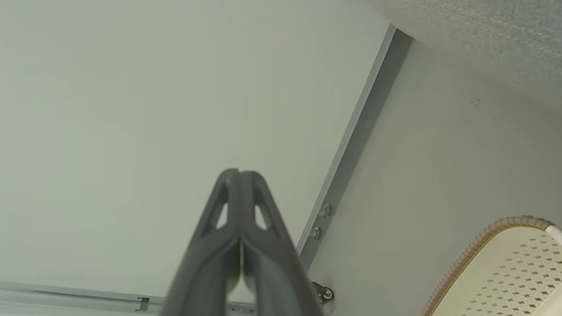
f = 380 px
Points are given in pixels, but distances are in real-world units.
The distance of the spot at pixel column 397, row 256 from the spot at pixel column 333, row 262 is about 0.27 meters.
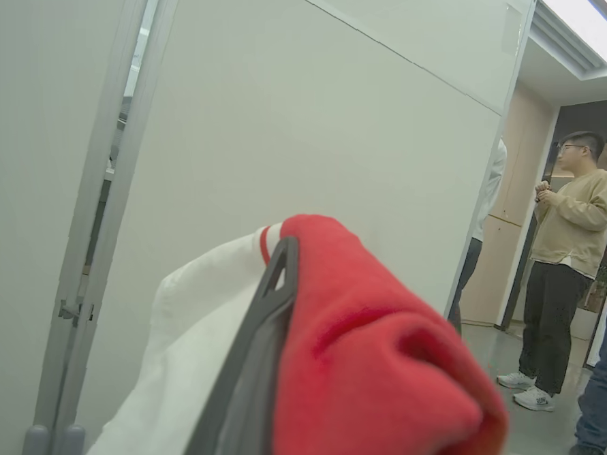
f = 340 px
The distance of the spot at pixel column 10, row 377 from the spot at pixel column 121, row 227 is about 0.36 meters.
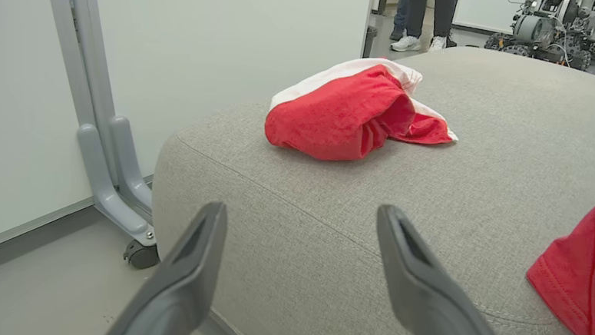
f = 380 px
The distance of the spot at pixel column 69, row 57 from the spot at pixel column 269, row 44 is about 0.53 meters.
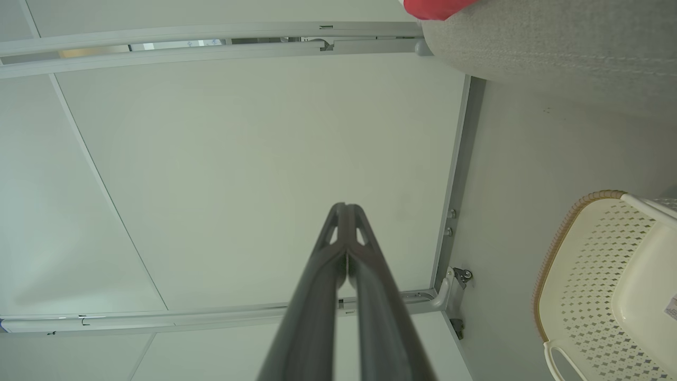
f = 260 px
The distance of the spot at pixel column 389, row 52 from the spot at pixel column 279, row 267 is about 0.86 meters.
